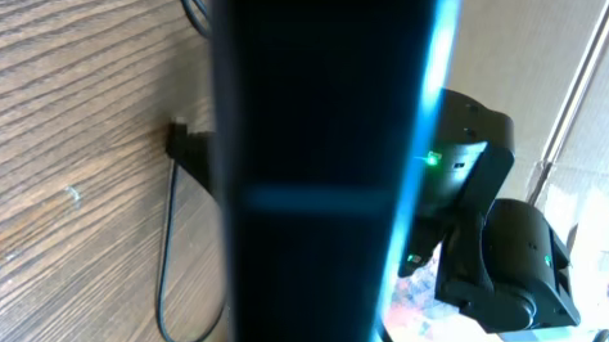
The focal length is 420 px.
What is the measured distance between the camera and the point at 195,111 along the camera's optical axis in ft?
1.17

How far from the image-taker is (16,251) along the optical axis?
0.21m

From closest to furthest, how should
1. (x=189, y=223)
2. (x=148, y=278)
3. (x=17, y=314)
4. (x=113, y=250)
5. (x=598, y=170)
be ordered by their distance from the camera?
(x=17, y=314) < (x=113, y=250) < (x=148, y=278) < (x=189, y=223) < (x=598, y=170)

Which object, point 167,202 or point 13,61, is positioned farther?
point 167,202

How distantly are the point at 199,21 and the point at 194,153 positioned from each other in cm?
10.6

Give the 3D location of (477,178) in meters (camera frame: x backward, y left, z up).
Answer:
(-0.250, -0.099, -0.004)

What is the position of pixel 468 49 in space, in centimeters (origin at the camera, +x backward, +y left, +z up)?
(-84.4, -31.5, 23.5)

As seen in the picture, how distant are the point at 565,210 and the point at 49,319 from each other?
97.0 centimetres

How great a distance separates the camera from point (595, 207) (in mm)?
892

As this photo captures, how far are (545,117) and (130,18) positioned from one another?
2.718 feet

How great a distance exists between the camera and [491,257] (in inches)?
10.82

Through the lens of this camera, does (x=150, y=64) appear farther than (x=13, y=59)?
Yes

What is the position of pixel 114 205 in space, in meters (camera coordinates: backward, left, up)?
(-0.276, 0.130, -0.023)

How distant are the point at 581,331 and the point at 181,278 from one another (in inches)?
12.96

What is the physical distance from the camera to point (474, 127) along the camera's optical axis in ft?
0.79

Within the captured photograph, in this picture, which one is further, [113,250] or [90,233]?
[113,250]

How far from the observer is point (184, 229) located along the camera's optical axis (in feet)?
1.24

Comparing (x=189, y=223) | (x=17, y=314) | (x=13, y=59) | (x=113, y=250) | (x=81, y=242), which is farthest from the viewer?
(x=189, y=223)

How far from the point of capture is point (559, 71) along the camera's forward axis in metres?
0.81

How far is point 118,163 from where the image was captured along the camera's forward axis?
0.27 metres

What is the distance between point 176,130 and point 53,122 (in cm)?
11.9

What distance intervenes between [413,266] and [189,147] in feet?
0.61

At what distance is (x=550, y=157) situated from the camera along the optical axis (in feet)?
2.88
